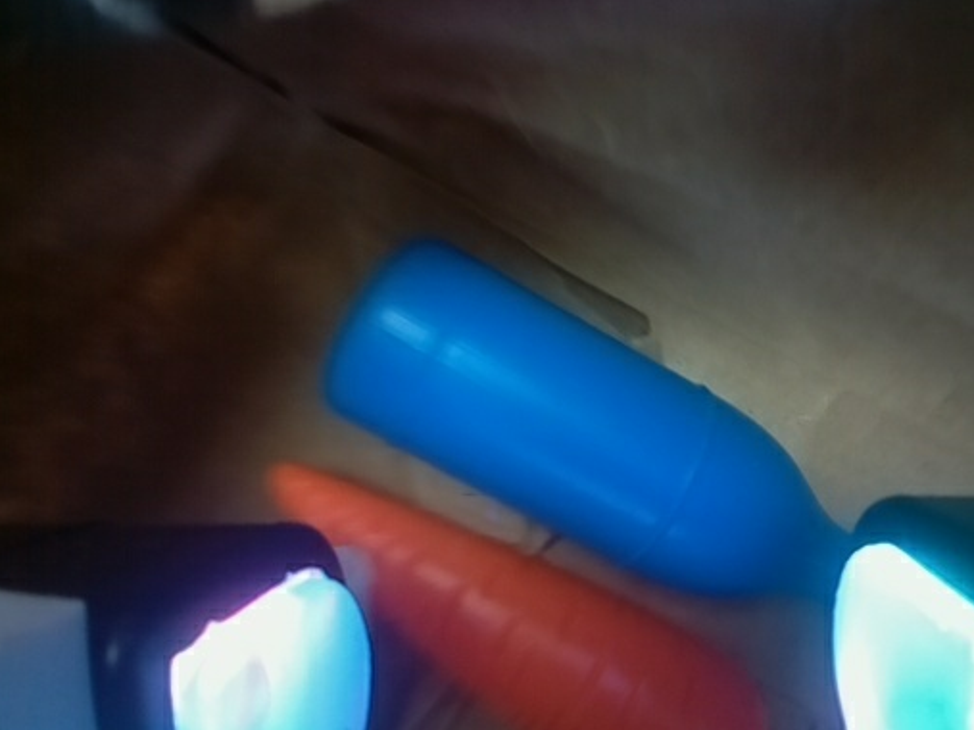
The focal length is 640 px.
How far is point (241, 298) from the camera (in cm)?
13.6
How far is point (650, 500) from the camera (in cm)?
9.7
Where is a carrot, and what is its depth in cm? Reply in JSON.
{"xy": [621, 696], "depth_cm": 10.0}
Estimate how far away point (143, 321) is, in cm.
13.1
